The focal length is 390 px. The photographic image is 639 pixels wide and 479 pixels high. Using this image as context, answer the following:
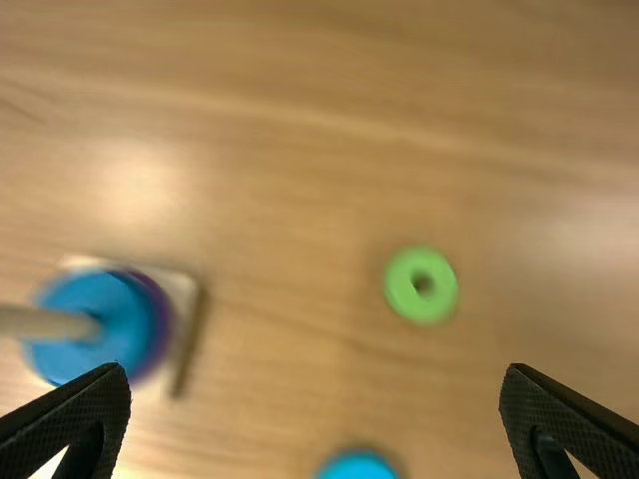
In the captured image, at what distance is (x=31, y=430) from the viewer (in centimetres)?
6.4

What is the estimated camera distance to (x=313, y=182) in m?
0.303

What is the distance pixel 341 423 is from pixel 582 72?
371 mm

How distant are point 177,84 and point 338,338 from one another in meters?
0.238

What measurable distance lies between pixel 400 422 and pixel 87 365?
0.201 meters

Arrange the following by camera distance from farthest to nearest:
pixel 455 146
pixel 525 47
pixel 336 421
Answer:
pixel 525 47 > pixel 455 146 > pixel 336 421

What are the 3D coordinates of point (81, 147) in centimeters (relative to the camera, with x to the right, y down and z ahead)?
(-17.7, -7.2, 29.3)

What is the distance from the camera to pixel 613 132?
34.0 cm

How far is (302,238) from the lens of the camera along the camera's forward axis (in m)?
0.292

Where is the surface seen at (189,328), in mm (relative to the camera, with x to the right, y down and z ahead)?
(-86, 61, 267)

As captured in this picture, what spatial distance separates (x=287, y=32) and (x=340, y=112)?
88 millimetres

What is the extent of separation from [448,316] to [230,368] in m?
0.163

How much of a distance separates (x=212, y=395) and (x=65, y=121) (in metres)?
0.236

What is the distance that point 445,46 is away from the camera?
0.344 m

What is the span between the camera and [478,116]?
331 millimetres

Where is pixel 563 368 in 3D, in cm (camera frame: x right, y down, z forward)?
(18.8, 9.6, 28.7)

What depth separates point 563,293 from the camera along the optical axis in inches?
11.84

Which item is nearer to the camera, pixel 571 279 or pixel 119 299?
pixel 119 299

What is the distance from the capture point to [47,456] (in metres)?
0.068

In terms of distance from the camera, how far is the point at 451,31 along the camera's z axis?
1.144 feet

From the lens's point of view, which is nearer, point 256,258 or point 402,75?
point 256,258

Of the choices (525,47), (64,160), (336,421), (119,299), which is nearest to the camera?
(119,299)

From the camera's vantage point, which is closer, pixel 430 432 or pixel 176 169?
pixel 430 432
